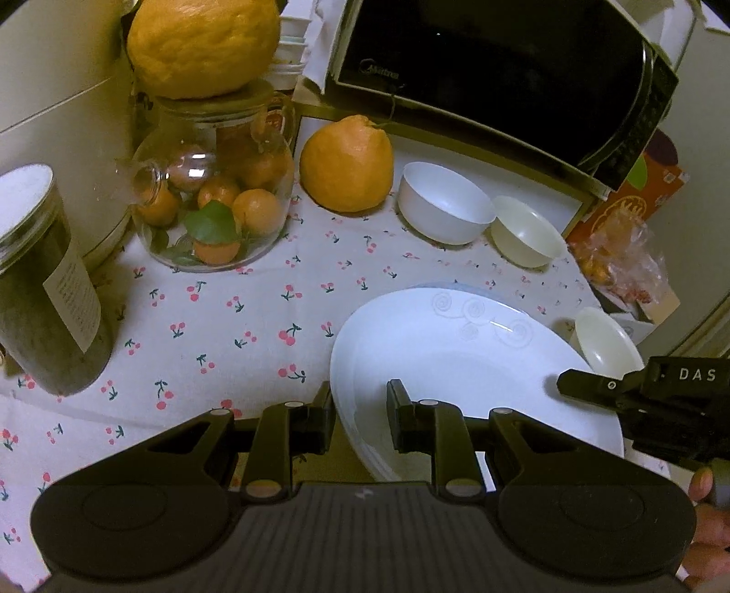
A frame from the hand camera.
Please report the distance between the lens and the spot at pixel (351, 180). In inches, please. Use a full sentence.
Relative to the camera, the spot at pixel (351, 180) sits at a depth of 11.5 in.

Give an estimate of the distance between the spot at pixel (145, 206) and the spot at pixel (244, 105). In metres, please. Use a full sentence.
The estimated distance from the spot at pixel (244, 105) to the spot at pixel (145, 206) is 0.090 m.

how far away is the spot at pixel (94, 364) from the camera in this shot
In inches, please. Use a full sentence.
The distance between the lens and the spot at pixel (94, 364) is 6.1 in.

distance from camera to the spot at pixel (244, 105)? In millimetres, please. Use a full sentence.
The spot at pixel (244, 105) is at a depth of 171 mm.

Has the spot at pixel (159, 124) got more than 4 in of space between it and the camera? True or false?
True

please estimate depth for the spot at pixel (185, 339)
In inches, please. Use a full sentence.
The spot at pixel (185, 339) has a depth from the camera of 7.7 in.

